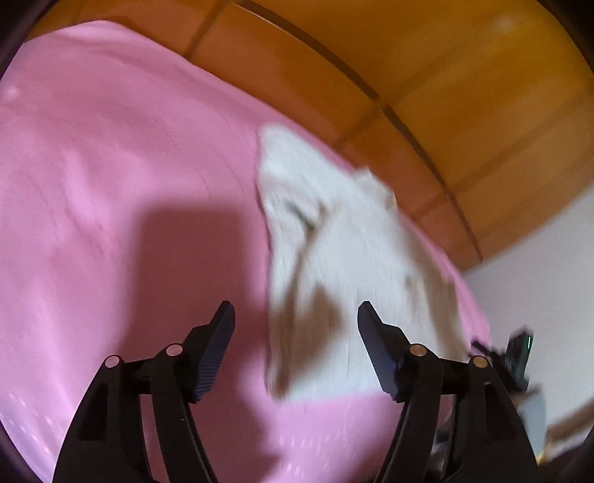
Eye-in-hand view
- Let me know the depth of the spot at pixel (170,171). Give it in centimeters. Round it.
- Its depth is about 15 centimeters.
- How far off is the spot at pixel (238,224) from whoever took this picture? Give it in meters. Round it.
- Maybe 0.17 meters.
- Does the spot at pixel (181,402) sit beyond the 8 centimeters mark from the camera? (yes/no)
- no
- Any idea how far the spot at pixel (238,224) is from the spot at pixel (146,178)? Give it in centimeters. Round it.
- It comes to 8 centimeters.
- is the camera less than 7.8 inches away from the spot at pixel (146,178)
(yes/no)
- yes
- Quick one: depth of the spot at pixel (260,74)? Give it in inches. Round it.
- It's roughly 13 inches from the lens.
